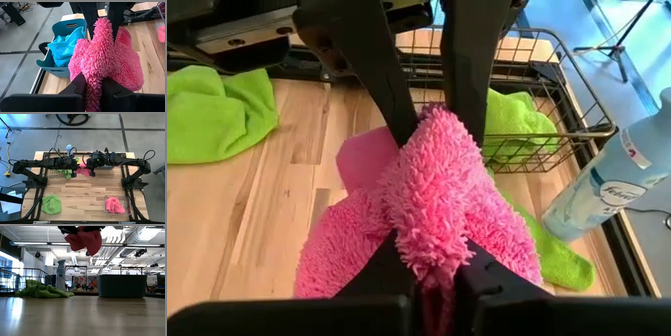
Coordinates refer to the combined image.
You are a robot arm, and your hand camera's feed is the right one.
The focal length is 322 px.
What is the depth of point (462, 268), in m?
0.070
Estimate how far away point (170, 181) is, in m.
0.433
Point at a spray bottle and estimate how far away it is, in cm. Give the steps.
Location: (621, 162)
Edge pixels: (609, 139), (652, 186)
Span in pixels = sqrt((652 - 609)^2 + (186 - 139)^2) = 64 px
True span ≈ 6.0 cm
Depth = focal length * true span / span in pixels = 322 * 6.0 / 64 = 30.2 cm
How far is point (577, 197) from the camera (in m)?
0.370
